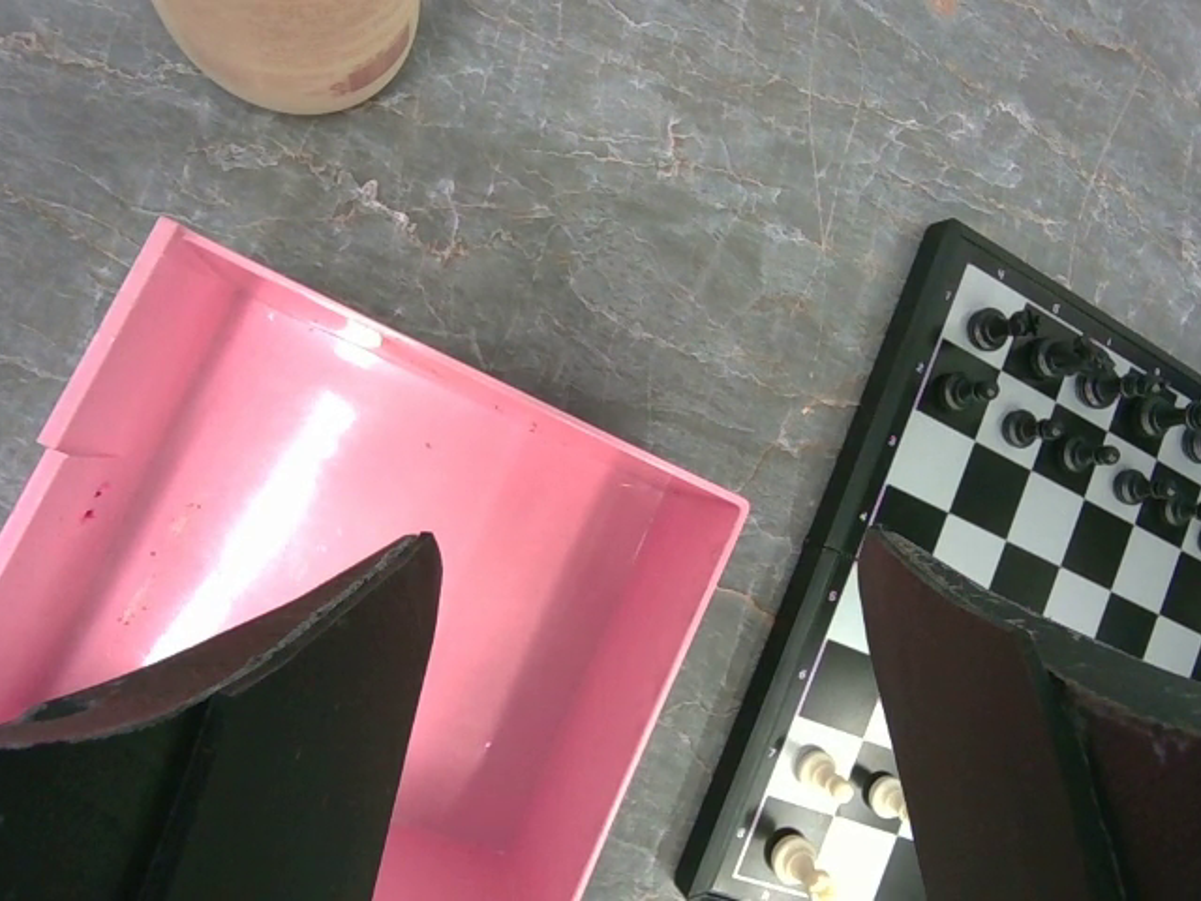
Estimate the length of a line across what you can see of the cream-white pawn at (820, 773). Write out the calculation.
Actual size ≈ 2.5 cm
Opposite edges: (801, 754), (847, 801)
Apparent size = √((847 − 801)² + (801 − 754)²) = 66 px
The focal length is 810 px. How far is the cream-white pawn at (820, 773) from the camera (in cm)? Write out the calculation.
Depth = focal length × actual size / apparent size = 810 × 2.5 / 66 = 30.7 cm
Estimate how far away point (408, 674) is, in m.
0.128
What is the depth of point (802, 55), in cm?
31.8
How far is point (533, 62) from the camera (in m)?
0.285
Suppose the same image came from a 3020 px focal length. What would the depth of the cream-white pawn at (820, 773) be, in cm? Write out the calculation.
Depth = focal length × actual size / apparent size = 3020 × 2.5 / 66 = 114.4 cm
